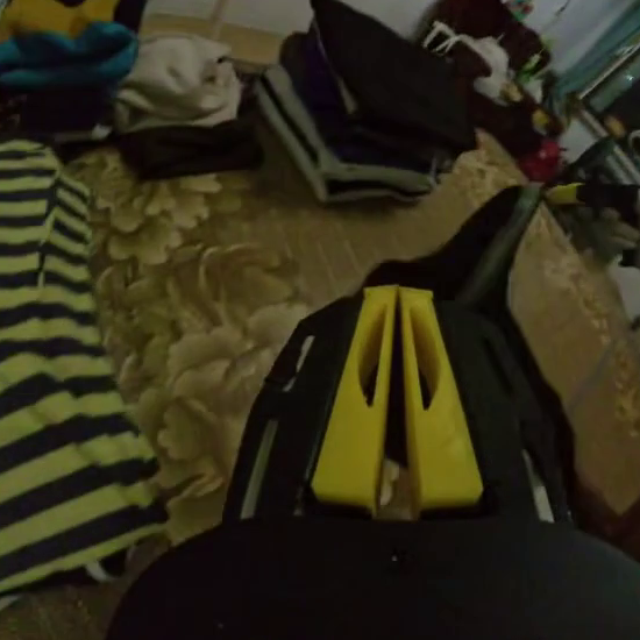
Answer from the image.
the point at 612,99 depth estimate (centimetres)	195.8
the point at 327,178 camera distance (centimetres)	49.4
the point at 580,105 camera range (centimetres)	218.5
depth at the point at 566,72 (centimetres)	217.6
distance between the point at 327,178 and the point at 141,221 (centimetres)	28.2
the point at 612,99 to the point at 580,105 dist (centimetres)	40.1
